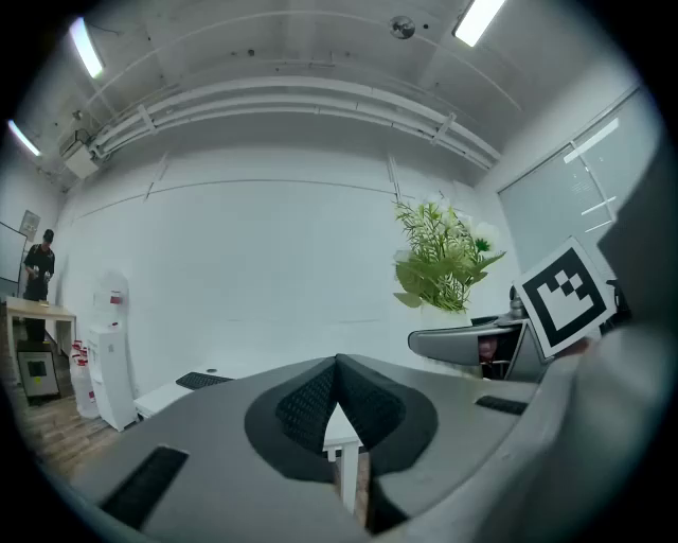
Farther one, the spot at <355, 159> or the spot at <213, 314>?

the spot at <355, 159>

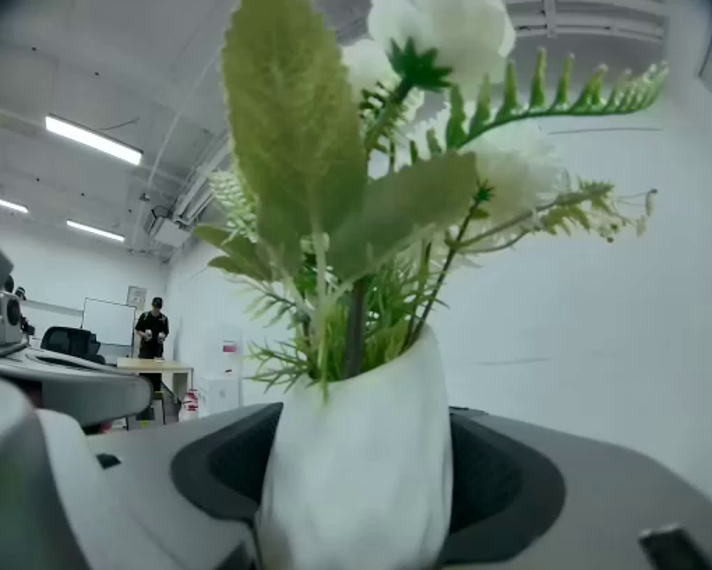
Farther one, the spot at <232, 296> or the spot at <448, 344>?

the spot at <232, 296>

